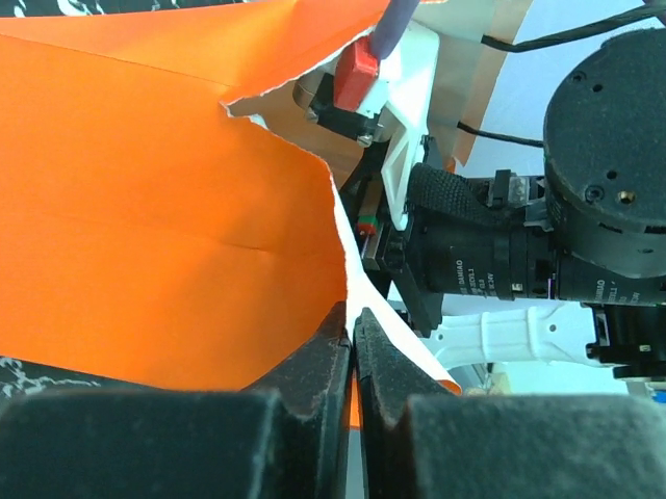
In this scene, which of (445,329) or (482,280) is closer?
(482,280)

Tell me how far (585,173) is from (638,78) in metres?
0.028

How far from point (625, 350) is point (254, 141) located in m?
0.361

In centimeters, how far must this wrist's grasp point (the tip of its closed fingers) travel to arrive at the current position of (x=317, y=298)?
2.0

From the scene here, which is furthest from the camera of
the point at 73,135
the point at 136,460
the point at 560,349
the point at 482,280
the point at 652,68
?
the point at 560,349

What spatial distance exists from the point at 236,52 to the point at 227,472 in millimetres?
156

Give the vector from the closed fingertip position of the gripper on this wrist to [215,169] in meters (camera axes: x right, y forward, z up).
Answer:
(-0.049, 0.018, 0.048)

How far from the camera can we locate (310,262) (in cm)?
16.6

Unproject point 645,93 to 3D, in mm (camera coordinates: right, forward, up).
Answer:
(79, 108, 40)

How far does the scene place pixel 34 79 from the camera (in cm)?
16.2

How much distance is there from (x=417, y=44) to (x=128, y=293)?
146 mm

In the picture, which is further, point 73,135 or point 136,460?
point 73,135

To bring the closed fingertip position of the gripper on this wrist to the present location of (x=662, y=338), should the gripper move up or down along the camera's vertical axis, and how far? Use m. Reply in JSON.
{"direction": "down", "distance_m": 0.053}

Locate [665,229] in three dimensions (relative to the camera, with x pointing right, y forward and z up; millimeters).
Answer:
(87, 112, 5)

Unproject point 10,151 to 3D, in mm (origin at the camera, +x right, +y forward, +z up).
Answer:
(-117, 170, 36)

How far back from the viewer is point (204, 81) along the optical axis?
15.8cm

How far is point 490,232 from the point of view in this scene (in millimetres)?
183

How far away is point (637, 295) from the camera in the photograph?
0.173 m

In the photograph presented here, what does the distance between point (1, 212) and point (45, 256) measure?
2.2cm

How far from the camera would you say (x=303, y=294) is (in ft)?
0.549

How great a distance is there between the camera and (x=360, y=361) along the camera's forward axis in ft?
0.302

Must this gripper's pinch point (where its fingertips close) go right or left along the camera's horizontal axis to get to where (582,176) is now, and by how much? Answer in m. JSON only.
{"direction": "right", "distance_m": 0.057}

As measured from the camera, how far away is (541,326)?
43.3 centimetres

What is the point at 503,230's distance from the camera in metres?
0.181

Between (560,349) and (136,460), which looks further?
(560,349)

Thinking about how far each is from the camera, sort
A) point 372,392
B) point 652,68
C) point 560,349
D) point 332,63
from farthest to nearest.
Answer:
point 560,349
point 332,63
point 652,68
point 372,392

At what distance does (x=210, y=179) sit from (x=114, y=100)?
4.2 cm
